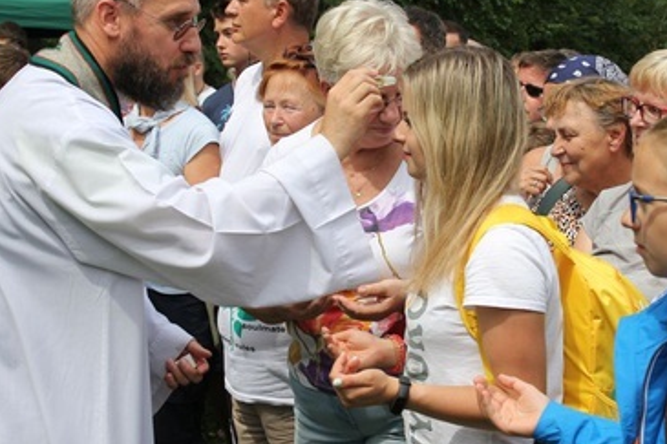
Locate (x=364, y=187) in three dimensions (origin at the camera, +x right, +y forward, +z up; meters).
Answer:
(0.10, 3.78, 0.11)

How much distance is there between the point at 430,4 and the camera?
17065 millimetres

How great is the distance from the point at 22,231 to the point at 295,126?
1609mm

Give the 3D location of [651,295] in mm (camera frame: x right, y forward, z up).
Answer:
(940, 3538, -216)

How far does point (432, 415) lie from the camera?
287 centimetres

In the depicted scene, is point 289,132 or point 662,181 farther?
point 289,132

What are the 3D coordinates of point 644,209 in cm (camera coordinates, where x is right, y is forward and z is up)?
(61, 234, 3)

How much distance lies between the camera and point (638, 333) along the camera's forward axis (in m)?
2.40

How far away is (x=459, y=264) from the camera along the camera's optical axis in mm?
2922

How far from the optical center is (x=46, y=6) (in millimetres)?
9160

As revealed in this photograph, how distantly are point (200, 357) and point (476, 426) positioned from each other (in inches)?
33.0

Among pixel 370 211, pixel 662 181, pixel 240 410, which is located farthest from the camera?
pixel 240 410

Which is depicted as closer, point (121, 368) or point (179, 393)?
point (121, 368)

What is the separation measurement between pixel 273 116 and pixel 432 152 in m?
1.40

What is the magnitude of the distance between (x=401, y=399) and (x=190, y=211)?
2.15 feet

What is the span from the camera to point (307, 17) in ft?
16.0

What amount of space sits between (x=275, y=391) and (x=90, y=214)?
5.73ft

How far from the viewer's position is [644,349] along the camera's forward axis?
7.75ft

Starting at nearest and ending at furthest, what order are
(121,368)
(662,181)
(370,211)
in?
1. (662,181)
2. (121,368)
3. (370,211)

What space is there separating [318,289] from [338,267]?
7cm

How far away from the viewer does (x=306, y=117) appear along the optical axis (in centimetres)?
426

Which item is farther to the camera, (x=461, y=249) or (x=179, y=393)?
(x=179, y=393)

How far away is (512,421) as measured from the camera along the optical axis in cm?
251
